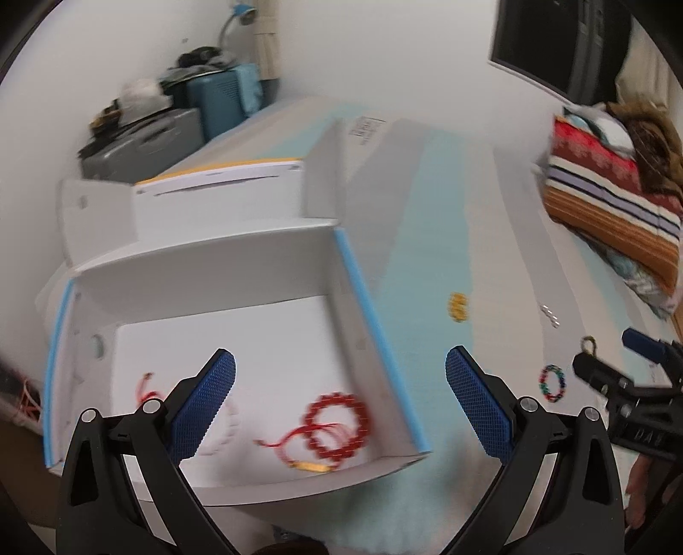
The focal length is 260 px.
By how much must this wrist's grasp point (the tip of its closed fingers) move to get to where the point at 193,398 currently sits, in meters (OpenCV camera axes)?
(-0.048, 0.005, -0.059)

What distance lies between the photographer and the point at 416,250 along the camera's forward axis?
44.7 cm

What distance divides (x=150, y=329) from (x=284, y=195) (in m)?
0.324

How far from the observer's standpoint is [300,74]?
38.35 inches

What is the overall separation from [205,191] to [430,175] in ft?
1.959

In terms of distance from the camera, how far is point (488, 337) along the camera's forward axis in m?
0.332

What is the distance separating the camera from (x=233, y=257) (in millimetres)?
263

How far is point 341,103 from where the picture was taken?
3.292 feet

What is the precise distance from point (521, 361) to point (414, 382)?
0.591ft

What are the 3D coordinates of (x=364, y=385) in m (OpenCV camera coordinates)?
(0.026, 0.108, 0.253)

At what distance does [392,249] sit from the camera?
1.451 ft

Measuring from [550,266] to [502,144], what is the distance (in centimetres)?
77.1

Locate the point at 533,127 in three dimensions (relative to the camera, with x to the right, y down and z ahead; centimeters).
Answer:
(87.9, -69.1, 78.9)

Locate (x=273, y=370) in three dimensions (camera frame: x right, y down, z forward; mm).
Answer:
(-75, 103, 282)

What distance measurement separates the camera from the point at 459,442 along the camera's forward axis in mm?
236

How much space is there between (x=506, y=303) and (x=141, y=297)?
543mm

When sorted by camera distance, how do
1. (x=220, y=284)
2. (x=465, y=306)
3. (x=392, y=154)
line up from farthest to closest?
(x=392, y=154) → (x=465, y=306) → (x=220, y=284)

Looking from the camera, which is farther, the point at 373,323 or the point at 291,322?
the point at 291,322

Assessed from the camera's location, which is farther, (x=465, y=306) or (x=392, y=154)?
(x=392, y=154)

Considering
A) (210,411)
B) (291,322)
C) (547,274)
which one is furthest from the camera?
(547,274)

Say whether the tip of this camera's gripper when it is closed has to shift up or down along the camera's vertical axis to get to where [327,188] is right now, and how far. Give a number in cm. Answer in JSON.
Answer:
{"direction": "up", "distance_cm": 14.5}

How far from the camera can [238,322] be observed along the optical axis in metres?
0.317

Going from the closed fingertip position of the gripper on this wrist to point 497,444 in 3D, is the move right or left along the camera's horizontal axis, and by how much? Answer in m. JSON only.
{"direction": "right", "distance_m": 0.049}

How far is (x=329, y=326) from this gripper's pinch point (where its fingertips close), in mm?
198

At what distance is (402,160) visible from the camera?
73.5 cm

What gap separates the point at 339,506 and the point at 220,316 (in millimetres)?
270

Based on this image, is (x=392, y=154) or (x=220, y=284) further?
(x=392, y=154)
